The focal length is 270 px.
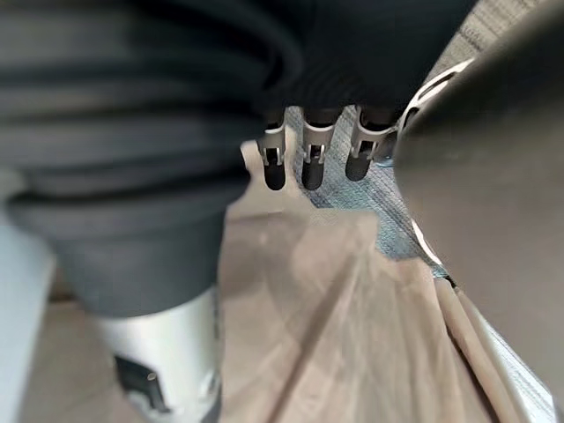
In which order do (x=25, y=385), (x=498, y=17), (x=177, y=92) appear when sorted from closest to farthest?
(x=177, y=92), (x=25, y=385), (x=498, y=17)

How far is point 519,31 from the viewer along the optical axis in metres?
0.088

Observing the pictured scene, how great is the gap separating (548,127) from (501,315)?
0.082 metres

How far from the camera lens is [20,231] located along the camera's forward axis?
0.063m

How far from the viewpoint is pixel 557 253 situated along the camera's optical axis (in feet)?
0.280

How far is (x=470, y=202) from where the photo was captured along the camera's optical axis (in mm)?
111

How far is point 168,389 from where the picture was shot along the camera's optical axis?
0.078 meters

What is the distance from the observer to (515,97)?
8.7 centimetres

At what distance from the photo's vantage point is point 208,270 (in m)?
0.072

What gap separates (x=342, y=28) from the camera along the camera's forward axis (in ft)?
0.204

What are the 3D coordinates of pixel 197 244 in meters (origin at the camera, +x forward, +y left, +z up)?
(0.065, 0.019, -0.006)

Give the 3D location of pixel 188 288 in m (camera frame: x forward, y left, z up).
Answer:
(0.069, 0.023, -0.017)

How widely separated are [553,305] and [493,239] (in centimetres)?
2.9

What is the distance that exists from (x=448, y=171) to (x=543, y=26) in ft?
0.179

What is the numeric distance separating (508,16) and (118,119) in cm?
72.1

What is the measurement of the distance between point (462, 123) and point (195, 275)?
11.7cm

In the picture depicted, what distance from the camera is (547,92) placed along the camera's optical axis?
0.256ft

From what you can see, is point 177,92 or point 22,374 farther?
point 22,374

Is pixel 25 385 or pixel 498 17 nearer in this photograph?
pixel 25 385

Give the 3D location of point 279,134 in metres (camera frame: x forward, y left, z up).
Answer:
(0.136, -0.002, 0.045)

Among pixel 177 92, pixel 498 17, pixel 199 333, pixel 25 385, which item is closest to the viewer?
pixel 177 92

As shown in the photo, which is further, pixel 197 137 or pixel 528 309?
pixel 528 309

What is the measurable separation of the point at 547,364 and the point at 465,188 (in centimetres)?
7.9
